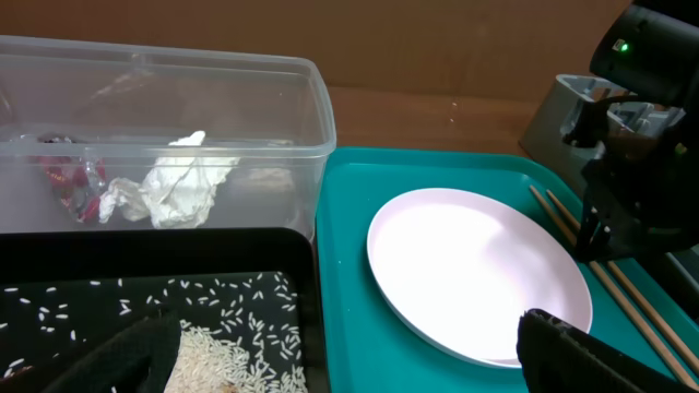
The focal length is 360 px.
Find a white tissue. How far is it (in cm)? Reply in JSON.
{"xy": [173, 195], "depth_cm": 25.7}
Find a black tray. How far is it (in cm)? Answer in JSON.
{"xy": [144, 257], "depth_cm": 25.5}
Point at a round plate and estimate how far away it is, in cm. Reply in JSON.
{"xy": [472, 266], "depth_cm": 31.9}
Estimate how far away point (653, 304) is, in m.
0.309
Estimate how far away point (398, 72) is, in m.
0.605
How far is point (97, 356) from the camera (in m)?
0.066
